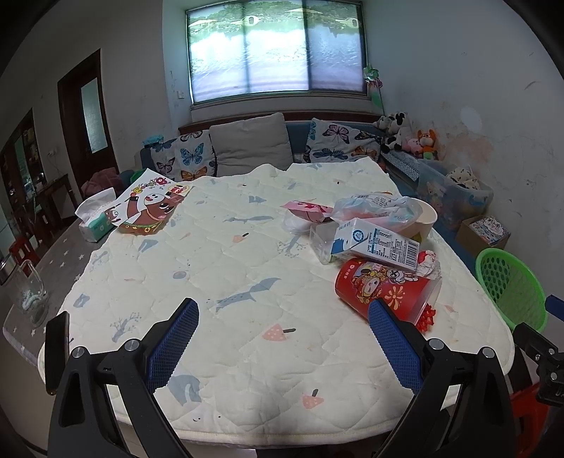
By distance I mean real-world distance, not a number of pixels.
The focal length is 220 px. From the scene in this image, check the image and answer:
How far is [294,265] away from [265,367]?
6.47 inches

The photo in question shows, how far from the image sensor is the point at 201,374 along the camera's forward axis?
0.196 metres

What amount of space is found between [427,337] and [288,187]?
0.477m

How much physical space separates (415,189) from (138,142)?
2426 millimetres

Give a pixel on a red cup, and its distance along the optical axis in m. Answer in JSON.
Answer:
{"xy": [384, 286], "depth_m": 0.203}

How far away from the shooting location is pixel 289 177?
0.635 metres

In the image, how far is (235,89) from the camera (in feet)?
6.617

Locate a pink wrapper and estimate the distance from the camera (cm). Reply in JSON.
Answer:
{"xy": [306, 208], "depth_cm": 33.2}

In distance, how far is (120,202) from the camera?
0.466 m

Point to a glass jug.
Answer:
[30,292]

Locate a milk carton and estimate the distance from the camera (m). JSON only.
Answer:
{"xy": [377, 242], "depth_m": 0.246}

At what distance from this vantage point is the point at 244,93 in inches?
80.84

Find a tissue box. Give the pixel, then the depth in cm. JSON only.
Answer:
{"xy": [97, 220], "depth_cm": 43.4}

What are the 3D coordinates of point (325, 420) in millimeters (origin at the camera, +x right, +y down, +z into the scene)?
(42, 173, 151)

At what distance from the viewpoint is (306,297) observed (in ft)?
0.922

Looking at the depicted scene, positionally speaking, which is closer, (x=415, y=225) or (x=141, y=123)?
(x=415, y=225)

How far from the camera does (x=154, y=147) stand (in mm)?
1538

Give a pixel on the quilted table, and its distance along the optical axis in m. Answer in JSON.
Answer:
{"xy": [225, 268], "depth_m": 0.337}

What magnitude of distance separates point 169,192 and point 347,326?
592 millimetres

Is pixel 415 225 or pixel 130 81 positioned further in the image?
pixel 130 81

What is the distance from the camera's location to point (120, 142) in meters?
1.625

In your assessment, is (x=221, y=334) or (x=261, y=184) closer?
(x=221, y=334)

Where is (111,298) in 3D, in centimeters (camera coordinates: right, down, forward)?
(-29.4, 10.2, 28.2)
